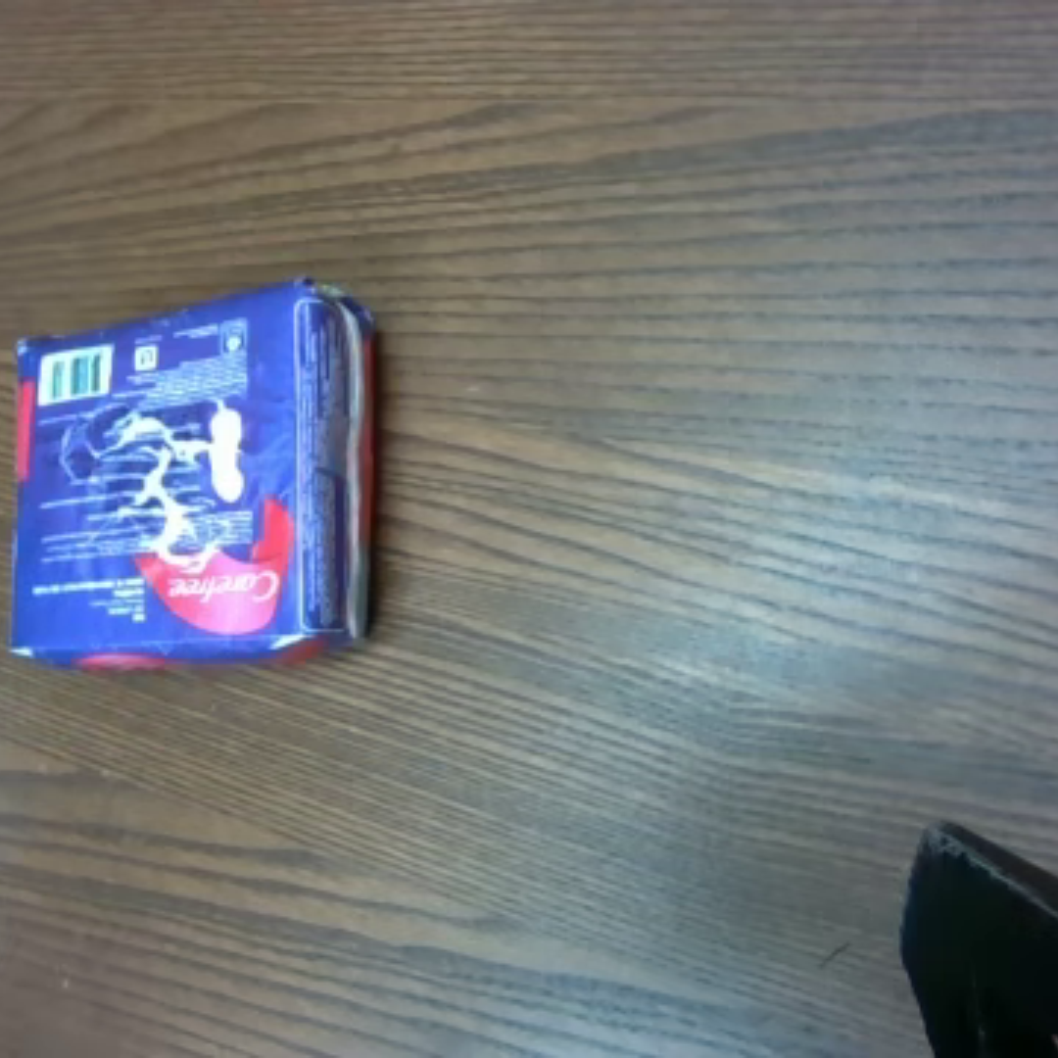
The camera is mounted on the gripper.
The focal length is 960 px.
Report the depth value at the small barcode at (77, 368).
336 mm.
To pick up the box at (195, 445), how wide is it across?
126 mm.
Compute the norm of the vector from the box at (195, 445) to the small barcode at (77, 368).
61 mm.
